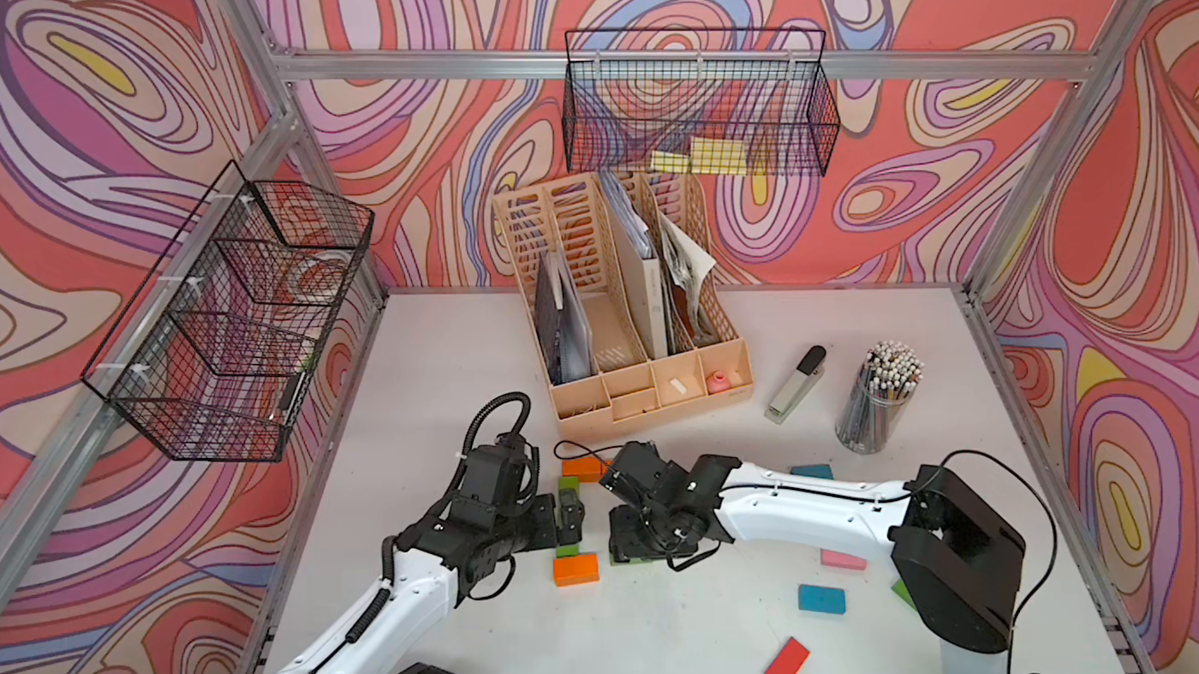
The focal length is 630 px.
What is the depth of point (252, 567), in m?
0.883
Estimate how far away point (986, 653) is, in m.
0.496
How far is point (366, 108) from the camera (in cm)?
97.6
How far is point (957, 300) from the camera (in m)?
1.234
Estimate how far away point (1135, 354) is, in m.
0.866
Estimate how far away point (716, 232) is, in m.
1.181
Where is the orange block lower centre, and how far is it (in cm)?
(579, 570), 87.8 cm
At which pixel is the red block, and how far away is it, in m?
(790, 659), 0.808 m
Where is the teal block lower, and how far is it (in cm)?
(830, 601), 85.1 cm
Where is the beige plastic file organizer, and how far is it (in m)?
(633, 318), 1.058 m
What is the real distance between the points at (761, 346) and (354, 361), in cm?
75.9
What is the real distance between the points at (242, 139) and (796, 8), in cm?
79.3
